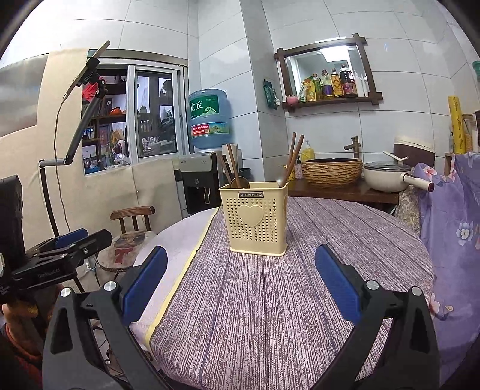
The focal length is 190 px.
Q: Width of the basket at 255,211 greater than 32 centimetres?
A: no
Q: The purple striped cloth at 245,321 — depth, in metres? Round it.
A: 0.22 metres
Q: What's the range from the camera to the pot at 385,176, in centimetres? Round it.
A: 64 centimetres
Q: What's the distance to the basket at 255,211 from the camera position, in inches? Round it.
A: 15 inches
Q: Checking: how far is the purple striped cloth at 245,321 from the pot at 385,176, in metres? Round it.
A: 0.82 metres
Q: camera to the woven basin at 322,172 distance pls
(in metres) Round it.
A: 0.87 metres
